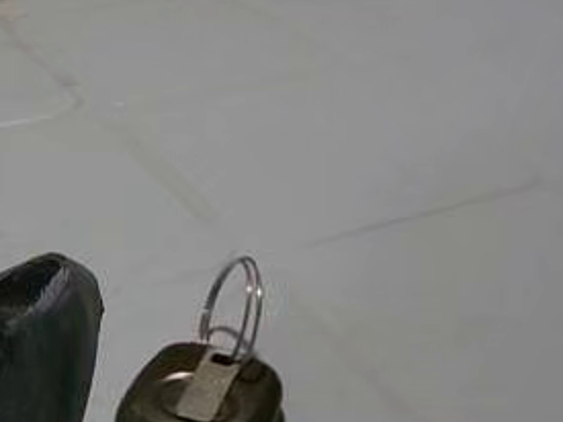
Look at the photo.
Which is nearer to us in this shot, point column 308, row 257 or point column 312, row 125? point column 308, row 257
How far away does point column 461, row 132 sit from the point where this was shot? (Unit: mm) ~320 millimeters
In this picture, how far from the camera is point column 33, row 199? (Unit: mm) ~270 millimeters
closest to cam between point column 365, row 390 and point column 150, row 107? point column 365, row 390
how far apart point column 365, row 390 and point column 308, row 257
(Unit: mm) ~56 millimeters
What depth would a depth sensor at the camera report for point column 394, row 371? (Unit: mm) ~207 millimeters
